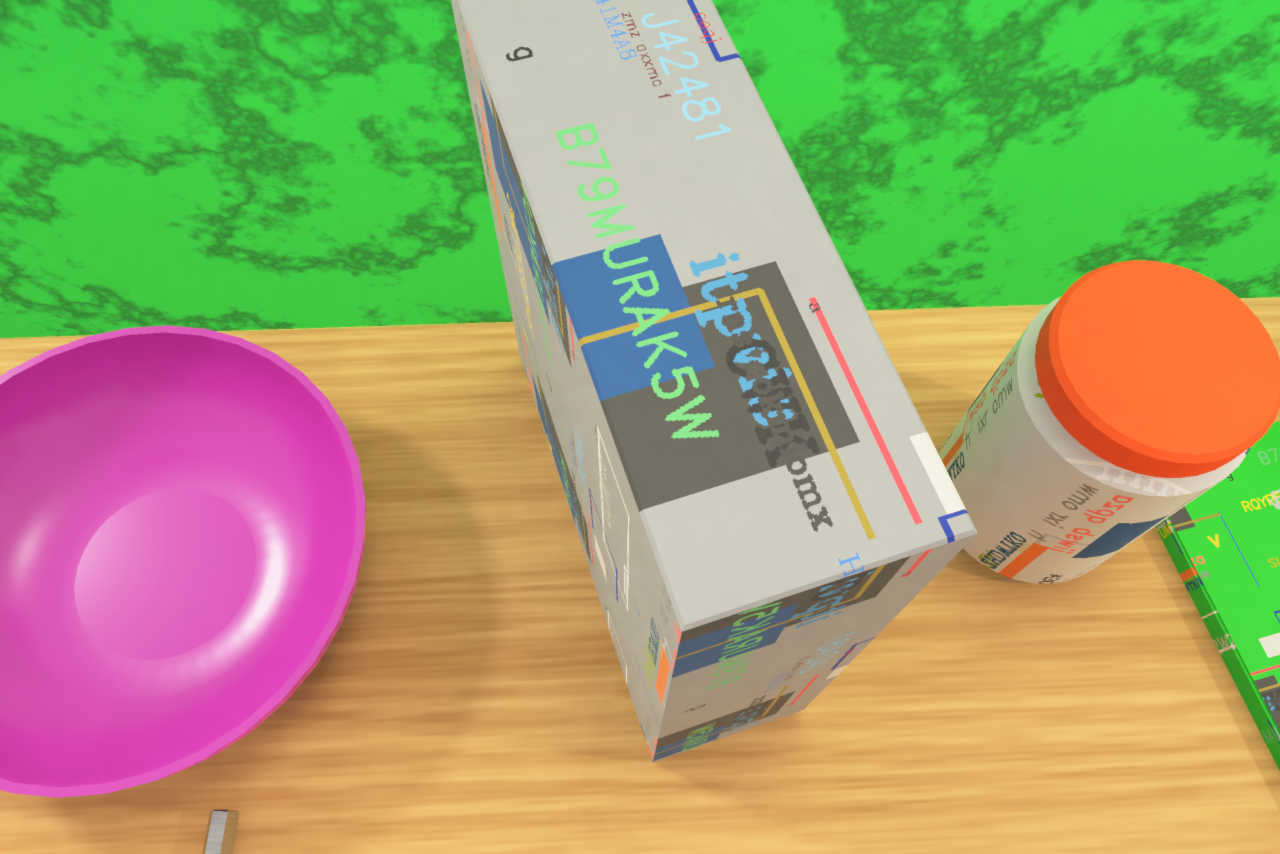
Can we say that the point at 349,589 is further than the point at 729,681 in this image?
Yes

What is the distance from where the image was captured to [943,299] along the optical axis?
84.1cm

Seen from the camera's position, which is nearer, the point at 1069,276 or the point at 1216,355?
the point at 1216,355

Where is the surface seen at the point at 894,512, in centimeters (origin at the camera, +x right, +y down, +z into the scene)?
(4.7, 1.6, 18.5)

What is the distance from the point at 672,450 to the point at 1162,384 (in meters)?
0.175

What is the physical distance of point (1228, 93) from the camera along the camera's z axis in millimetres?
632

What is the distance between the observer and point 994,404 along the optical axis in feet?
1.085

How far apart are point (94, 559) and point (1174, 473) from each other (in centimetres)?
37.1

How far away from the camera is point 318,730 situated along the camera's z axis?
14.12 inches

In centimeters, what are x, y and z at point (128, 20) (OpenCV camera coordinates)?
(-27.5, -21.8, 54.1)

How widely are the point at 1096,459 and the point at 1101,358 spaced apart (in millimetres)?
30

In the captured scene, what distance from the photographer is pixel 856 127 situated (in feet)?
2.114

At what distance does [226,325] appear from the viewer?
82.6 cm

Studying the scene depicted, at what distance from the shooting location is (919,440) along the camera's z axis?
19.1 cm

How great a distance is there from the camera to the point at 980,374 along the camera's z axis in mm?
423

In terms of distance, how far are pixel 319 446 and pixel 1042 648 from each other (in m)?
0.281

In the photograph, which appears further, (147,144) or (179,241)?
(179,241)

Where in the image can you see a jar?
[1110,418]
